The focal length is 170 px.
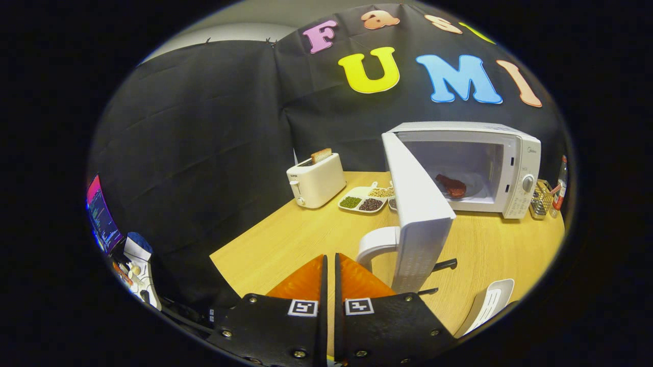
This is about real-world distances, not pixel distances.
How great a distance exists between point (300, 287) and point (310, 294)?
1.0 cm

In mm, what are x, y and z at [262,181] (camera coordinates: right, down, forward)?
(-400, -59, 909)

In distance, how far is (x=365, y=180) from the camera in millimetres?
737

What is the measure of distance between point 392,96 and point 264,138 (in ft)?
2.408

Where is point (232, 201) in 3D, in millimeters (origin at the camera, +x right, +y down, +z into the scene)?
(-532, 68, 784)

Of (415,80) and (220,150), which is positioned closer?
(415,80)

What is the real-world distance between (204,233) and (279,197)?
0.530 m

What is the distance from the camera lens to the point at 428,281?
214 millimetres

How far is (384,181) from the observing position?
26.49 inches

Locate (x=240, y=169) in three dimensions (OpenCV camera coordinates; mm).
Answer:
(-490, -127, 801)

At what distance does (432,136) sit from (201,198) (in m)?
0.953

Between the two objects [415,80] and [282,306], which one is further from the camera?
[415,80]

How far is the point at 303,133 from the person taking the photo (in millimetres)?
963

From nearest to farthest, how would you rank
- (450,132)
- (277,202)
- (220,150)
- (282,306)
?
(282,306), (450,132), (220,150), (277,202)

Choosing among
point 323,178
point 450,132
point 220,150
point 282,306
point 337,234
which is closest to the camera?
point 282,306

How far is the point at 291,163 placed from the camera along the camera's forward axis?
41.01 inches

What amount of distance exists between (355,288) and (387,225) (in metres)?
0.343

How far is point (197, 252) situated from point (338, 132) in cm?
109.2

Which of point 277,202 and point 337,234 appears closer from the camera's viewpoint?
point 337,234

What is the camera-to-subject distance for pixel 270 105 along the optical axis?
33.47 inches

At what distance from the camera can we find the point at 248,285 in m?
0.286

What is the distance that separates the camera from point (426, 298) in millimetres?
181

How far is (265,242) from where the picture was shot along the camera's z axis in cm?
44.7
